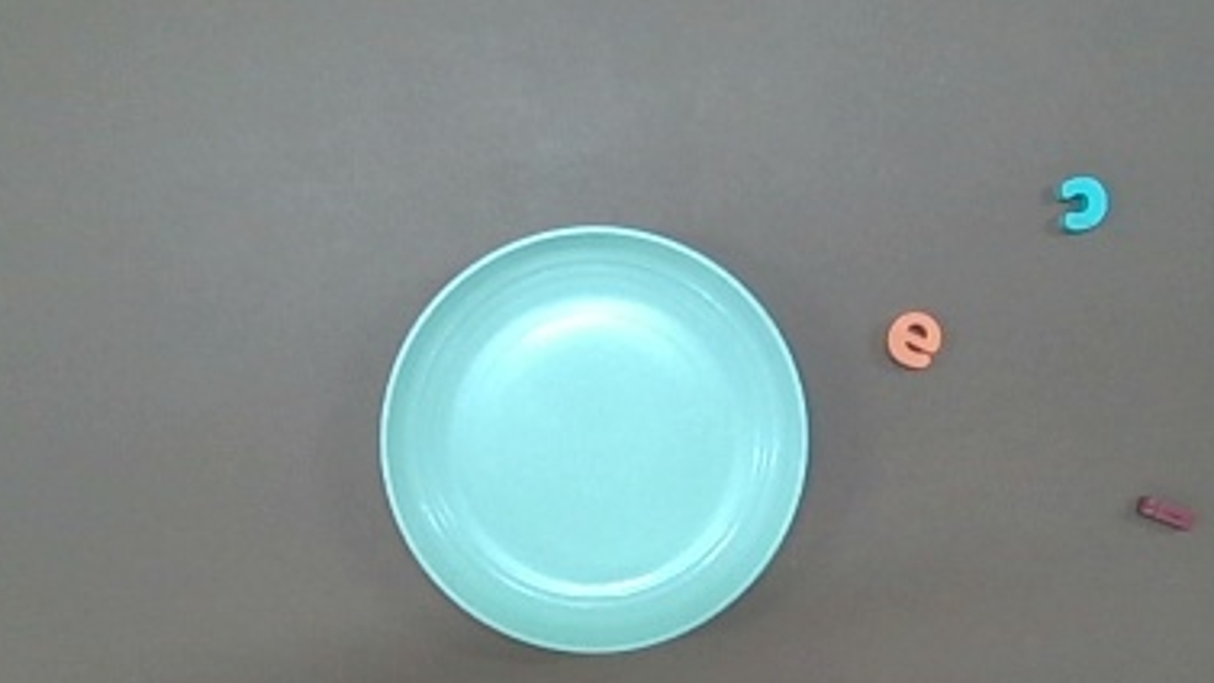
Give me the depth of the green plate @ (590, 420). Reply in plain English.

Roughly 59.5 centimetres from the viewpoint.

teleop here, will the green plate @ (590, 420) fit between the pads at 9 centimetres open?

no

